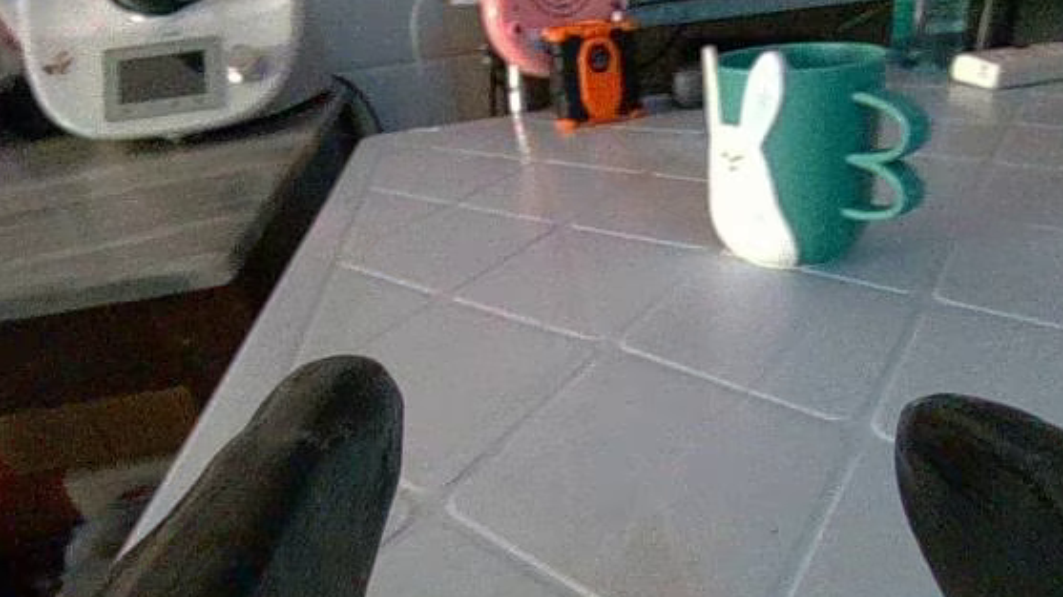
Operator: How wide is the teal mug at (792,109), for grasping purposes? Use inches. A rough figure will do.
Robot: About 4 in
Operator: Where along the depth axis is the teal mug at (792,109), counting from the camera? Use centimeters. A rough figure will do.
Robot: About 31 cm
